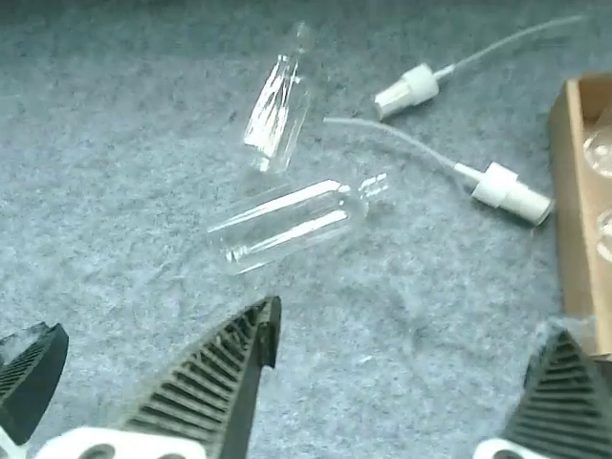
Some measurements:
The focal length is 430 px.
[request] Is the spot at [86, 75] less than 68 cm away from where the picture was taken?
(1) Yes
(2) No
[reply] 1
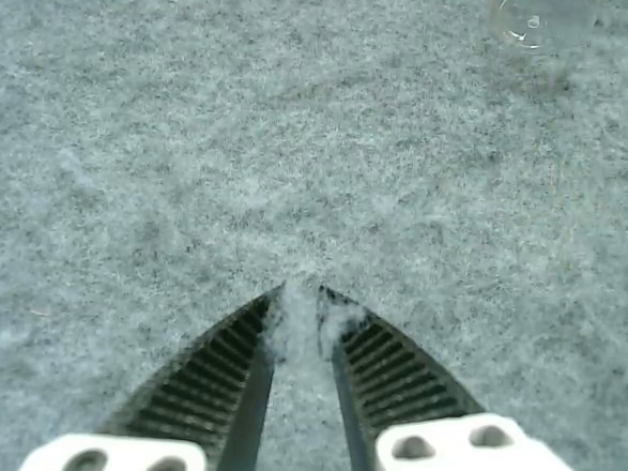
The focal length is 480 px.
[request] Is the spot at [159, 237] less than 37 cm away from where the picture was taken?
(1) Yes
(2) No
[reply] 1
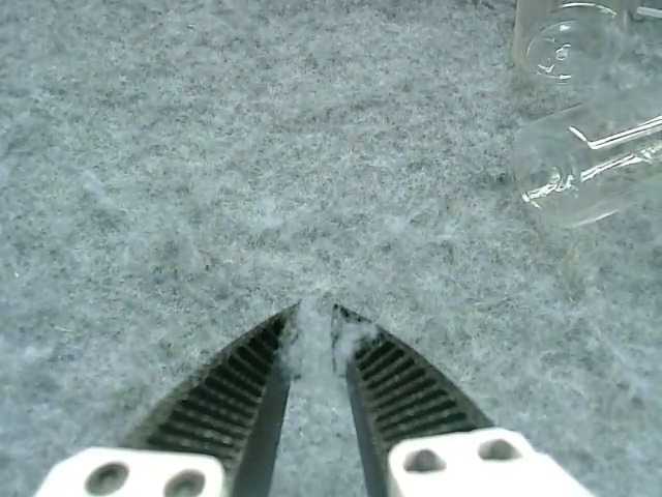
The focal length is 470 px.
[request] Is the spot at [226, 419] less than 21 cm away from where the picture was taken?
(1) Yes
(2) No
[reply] 1
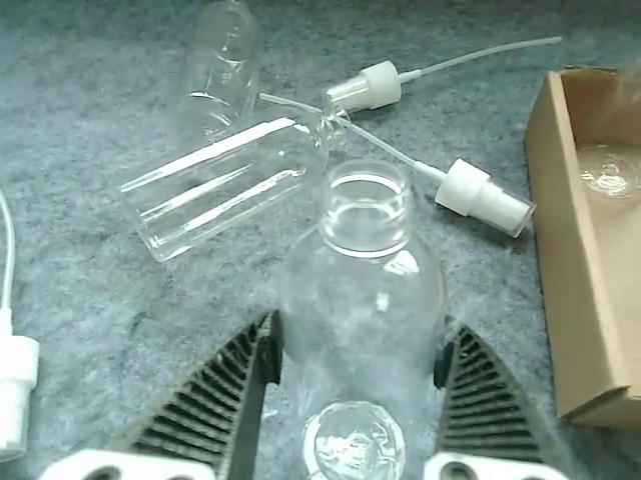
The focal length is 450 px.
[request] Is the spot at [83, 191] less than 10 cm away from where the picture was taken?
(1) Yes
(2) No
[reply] 2
